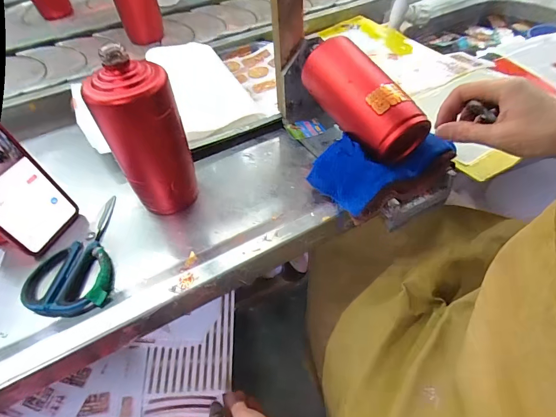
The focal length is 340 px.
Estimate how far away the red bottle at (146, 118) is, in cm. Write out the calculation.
Edges: (103, 45), (190, 206)
True size ≈ 21.0 cm
Size in the image = √((190 − 103)² + (206 − 45)²) = 183 px
Distance = focal length × true size ÷ size in the image = 340 × 21.0 ÷ 183 = 39.0 cm
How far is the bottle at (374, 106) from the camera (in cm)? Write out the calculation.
Edges: (313, 49), (413, 150)
True size ≈ 17.8 cm
Size in the image = √((413 − 313)² + (150 − 49)²) = 142 px
Distance = focal length × true size ÷ size in the image = 340 × 17.8 ÷ 142 = 42.6 cm
